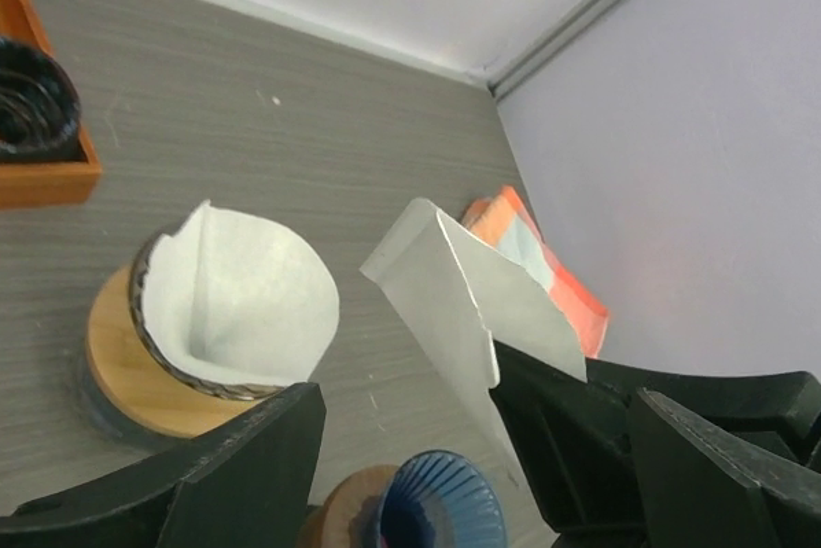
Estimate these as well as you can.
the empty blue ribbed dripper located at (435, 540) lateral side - left
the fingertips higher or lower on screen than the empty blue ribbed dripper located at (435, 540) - higher
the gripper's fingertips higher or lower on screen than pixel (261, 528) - higher
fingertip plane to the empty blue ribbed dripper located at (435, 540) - 0.06 metres
